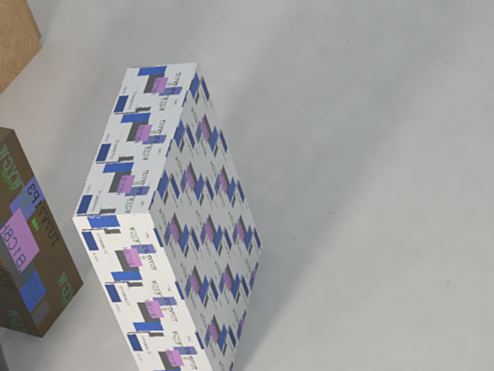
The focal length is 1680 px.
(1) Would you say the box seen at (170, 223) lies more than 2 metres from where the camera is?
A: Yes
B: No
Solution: B
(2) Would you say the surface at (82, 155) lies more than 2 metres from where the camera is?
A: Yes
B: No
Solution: B
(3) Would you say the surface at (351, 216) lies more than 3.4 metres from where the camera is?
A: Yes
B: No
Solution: B
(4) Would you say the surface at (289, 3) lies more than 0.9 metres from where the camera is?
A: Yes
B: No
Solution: A
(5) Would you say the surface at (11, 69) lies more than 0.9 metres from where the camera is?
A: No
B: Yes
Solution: B
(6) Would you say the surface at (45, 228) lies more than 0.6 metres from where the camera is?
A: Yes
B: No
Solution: A
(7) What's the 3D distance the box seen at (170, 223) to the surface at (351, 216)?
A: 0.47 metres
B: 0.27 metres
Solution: B
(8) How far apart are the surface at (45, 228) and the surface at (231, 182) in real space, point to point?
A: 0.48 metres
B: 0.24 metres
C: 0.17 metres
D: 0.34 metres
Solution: C
